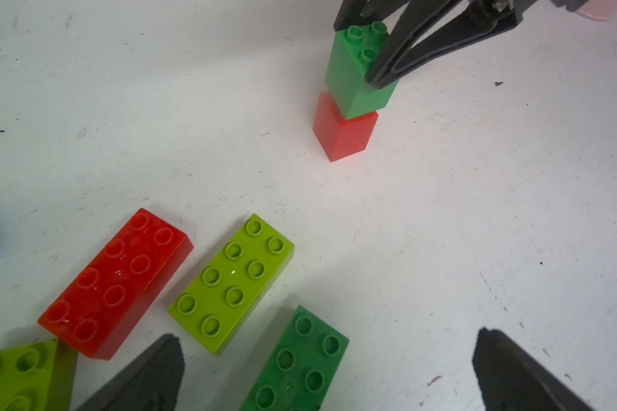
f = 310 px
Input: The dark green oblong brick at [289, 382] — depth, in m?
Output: Approximately 0.144 m.
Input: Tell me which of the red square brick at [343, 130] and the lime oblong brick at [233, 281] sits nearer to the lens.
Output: The lime oblong brick sits closer.
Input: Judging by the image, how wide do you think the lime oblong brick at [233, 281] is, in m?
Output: Looks like 0.032 m.
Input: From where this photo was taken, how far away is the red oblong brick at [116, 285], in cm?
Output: About 14.7 cm from the camera.
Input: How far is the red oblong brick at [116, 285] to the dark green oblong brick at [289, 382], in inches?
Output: They're about 3.7 in apart.
